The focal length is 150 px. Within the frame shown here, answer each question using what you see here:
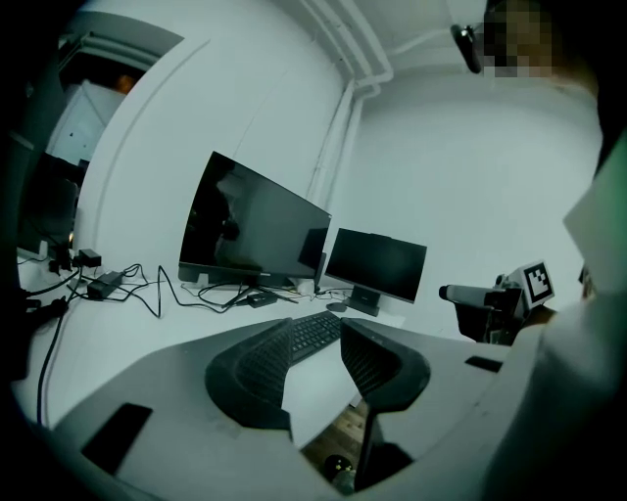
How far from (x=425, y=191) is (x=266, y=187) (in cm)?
107.5

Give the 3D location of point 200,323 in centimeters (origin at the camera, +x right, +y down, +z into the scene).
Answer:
(-29.6, 19.1, 29.8)

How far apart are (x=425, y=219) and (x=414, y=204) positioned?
142 millimetres

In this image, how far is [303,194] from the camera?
3.084 feet

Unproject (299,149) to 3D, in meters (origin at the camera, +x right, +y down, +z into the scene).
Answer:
(-0.105, -0.639, 0.832)

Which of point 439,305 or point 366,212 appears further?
point 366,212

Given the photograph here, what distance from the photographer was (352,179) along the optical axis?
126.5cm

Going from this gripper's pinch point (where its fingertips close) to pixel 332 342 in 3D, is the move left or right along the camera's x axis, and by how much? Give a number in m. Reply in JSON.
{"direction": "right", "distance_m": 0.042}

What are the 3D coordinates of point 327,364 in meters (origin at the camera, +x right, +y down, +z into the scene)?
(0.029, 0.279, 0.302)

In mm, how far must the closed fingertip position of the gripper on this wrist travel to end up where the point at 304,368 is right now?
267

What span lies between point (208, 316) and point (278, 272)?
1.061 ft

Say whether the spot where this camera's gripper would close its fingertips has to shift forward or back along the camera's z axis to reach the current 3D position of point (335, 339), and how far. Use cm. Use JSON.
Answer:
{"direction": "forward", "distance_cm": 29.7}

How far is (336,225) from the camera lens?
1.168m

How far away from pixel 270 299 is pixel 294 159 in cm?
80.9

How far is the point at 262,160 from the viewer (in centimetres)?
67.8

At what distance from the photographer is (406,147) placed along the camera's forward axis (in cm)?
101.1

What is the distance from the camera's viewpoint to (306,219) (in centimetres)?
67.0

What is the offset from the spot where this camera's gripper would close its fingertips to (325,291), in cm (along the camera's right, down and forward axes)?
(5.8, 22.8, 85.5)

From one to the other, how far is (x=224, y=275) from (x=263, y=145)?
67.0 centimetres

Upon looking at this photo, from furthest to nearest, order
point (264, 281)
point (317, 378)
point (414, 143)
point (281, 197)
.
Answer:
1. point (414, 143)
2. point (264, 281)
3. point (281, 197)
4. point (317, 378)

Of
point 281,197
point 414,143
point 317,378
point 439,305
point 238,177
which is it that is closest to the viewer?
point 317,378

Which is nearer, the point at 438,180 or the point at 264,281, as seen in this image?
the point at 264,281

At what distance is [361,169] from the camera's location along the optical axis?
122.9 cm

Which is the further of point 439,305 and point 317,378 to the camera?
point 439,305

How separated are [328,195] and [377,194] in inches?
15.95

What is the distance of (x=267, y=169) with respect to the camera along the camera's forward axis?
2.349ft

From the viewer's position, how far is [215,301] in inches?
16.60
